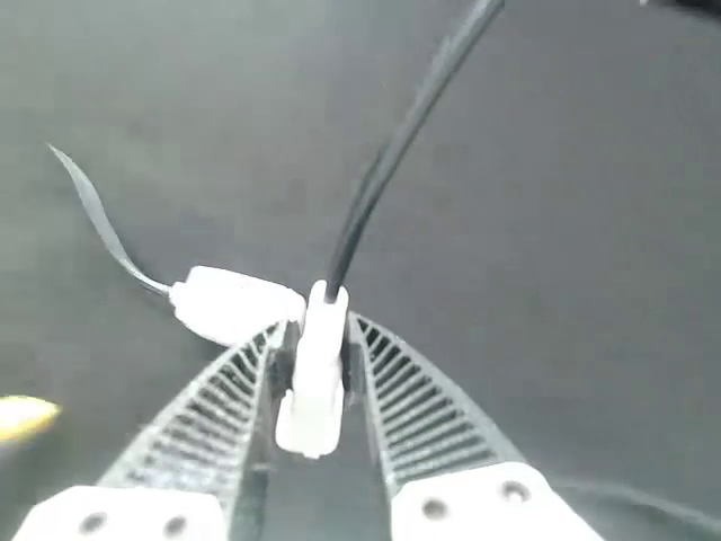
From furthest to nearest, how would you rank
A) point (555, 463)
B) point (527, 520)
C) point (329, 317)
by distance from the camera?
point (555, 463), point (329, 317), point (527, 520)

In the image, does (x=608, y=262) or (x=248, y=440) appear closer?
(x=248, y=440)

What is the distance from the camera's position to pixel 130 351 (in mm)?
245

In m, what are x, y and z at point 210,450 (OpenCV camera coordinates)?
(-0.024, 0.032, 0.087)

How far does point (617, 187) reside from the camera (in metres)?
0.275

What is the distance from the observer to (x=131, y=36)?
0.363 meters

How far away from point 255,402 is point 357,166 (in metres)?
0.213

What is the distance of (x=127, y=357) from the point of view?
0.244 metres

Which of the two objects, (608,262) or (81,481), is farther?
(608,262)

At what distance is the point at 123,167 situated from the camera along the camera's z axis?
0.998 ft

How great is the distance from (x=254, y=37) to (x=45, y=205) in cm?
17.4

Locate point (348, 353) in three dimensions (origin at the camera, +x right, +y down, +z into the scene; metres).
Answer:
(-0.001, 0.022, 0.125)

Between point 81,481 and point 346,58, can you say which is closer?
point 81,481

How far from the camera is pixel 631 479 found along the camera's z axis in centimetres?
20.5

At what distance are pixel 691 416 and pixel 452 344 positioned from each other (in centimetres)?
10.2

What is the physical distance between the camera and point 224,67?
34.1cm

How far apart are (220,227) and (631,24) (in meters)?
0.296

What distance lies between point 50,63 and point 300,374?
13.63 inches

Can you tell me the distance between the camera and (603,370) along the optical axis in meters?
0.228

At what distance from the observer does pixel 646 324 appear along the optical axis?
237 mm

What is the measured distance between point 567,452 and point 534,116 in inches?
7.44

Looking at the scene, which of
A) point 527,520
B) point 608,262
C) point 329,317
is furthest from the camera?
point 608,262

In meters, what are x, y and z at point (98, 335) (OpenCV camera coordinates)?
(-0.125, 0.035, 0.251)
